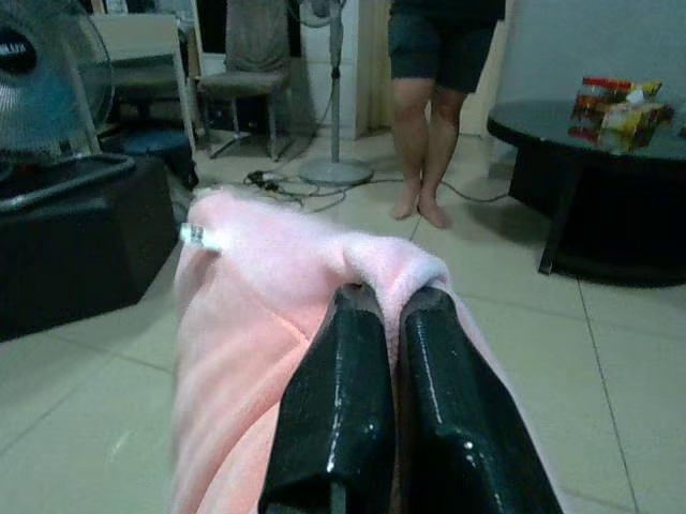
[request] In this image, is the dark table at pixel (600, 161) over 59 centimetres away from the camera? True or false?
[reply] true
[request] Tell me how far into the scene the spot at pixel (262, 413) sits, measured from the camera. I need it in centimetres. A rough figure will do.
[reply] The camera is 12 centimetres from the spot at pixel (262, 413).
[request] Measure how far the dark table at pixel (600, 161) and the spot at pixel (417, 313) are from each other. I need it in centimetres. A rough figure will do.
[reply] 119 centimetres
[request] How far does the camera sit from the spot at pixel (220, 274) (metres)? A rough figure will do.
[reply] 0.16 metres or so.
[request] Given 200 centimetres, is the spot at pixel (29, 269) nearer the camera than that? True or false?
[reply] true
